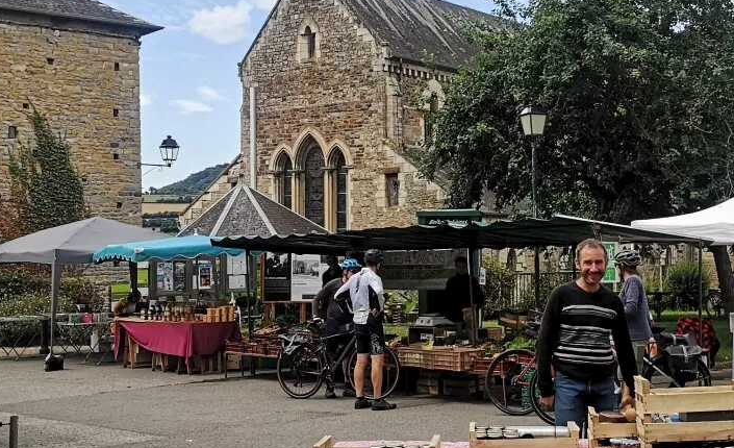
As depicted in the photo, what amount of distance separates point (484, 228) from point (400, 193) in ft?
67.0

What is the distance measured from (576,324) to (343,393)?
325 inches

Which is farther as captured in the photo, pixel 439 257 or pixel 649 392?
pixel 439 257

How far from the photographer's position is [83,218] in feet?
97.1

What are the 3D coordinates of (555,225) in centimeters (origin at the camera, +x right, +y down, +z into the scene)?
(220, 2, 1292)

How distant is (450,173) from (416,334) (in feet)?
46.4

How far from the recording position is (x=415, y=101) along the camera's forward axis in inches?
1333

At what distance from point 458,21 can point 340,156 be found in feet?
18.7

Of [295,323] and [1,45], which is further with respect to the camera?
[1,45]

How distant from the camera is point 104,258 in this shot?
20.5 meters

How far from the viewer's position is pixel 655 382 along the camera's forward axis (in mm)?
12911

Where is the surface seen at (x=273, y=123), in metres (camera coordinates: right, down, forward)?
(-3.12, -3.39, 37.93)

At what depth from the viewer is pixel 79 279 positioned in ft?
93.1

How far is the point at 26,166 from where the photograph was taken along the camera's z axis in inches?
1134

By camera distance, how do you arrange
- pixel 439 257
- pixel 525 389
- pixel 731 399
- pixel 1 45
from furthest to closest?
1. pixel 1 45
2. pixel 439 257
3. pixel 525 389
4. pixel 731 399

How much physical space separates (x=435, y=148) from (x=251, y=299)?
596cm

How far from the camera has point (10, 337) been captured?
2432 centimetres

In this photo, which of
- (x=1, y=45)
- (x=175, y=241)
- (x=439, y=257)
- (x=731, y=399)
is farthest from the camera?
(x=1, y=45)

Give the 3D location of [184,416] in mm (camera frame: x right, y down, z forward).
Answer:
(-1994, 2115, 12624)

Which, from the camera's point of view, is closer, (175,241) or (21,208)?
(175,241)

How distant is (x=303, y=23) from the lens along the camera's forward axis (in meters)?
36.4

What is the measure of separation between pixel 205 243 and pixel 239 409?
5.76 metres

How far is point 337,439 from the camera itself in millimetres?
10413
